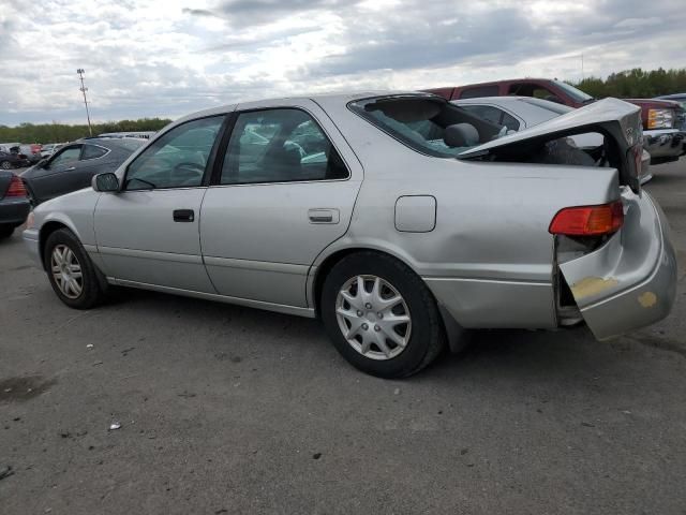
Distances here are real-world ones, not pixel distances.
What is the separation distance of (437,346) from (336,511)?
111 cm

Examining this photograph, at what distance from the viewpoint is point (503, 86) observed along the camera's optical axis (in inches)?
390

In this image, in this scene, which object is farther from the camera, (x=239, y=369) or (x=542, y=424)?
(x=239, y=369)

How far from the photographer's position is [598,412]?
114 inches

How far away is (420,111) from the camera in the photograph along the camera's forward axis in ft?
13.5

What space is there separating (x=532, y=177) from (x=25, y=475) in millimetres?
2607

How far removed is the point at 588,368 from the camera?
336cm

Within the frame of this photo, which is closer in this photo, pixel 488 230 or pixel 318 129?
pixel 488 230

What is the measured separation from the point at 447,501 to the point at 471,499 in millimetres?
90

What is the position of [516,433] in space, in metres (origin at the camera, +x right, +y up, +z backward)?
(0.78, -0.79, -2.75)

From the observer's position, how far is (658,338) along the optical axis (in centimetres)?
368

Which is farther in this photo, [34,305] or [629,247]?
[34,305]

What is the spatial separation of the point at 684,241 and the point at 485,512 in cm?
481

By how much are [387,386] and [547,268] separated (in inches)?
43.0

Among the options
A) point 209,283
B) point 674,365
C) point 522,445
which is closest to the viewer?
point 522,445

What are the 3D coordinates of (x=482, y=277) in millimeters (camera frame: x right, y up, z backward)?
(657, -93, -2875)

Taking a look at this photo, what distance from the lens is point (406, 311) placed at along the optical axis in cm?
317

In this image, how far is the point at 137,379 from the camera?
362 centimetres

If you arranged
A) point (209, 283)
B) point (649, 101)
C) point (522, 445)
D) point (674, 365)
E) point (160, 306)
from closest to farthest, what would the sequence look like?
1. point (522, 445)
2. point (674, 365)
3. point (209, 283)
4. point (160, 306)
5. point (649, 101)

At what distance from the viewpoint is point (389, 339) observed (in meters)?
3.28

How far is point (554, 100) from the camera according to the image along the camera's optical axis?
928 cm

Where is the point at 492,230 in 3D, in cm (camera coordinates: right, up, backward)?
(68, 13, -280)

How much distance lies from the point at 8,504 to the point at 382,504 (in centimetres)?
152
